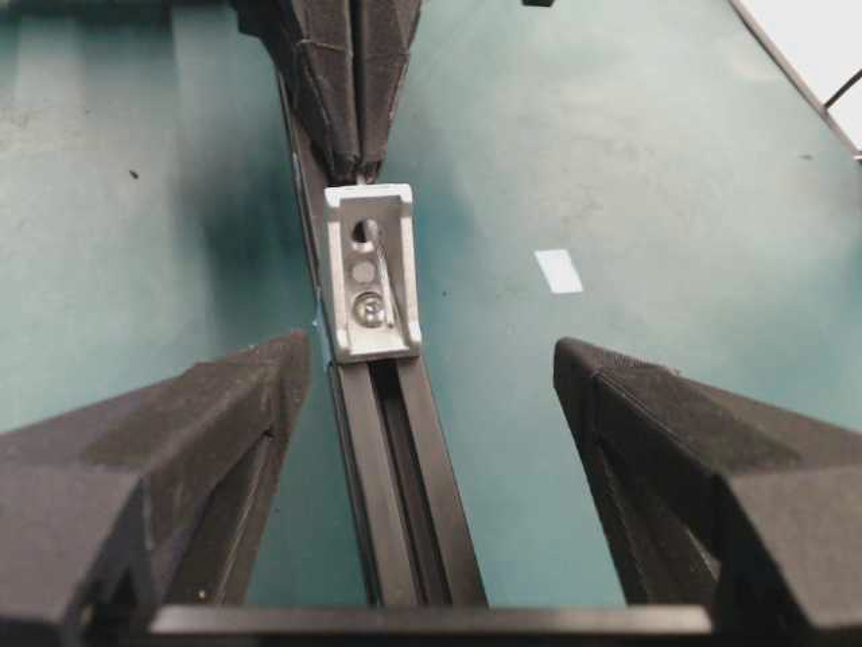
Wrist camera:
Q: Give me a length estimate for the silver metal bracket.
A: 38 mm
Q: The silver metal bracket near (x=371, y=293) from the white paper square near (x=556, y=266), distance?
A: 92 mm
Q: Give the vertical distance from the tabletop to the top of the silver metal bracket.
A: 64 mm
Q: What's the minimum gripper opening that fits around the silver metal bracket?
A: 19 mm
